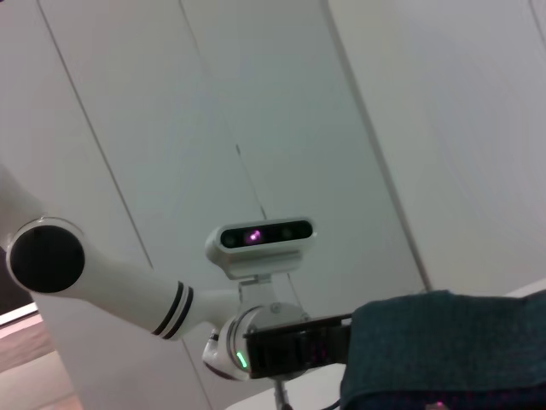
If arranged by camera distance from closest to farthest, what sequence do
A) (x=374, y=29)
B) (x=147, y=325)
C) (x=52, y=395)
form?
(x=147, y=325) → (x=374, y=29) → (x=52, y=395)

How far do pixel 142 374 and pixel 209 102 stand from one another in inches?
32.61

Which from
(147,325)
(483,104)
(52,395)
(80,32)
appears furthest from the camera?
(52,395)

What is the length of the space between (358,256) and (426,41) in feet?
2.454

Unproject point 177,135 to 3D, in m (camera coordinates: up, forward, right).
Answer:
(0.210, 1.509, -0.296)

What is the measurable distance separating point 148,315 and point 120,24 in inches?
47.88

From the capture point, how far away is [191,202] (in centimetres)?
152.3

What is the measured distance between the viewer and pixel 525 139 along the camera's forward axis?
0.770 meters

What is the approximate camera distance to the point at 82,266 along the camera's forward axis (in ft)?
1.488

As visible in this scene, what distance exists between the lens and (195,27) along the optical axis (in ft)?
4.884

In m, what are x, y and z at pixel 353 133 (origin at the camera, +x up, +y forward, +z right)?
(0.215, 1.506, 0.219)

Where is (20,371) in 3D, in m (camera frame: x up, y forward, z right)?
(-1.390, 4.420, -2.186)

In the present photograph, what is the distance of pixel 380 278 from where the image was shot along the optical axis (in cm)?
153.9

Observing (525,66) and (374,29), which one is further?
(374,29)

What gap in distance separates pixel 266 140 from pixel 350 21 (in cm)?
40.0

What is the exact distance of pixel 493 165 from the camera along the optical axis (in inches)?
34.75

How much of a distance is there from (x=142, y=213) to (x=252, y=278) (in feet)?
3.761

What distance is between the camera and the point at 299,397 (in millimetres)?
735

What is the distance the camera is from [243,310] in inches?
16.95

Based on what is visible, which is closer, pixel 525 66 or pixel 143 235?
pixel 525 66

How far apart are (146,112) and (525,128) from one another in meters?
1.064

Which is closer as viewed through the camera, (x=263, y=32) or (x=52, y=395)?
(x=263, y=32)

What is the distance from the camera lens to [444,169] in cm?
107.6
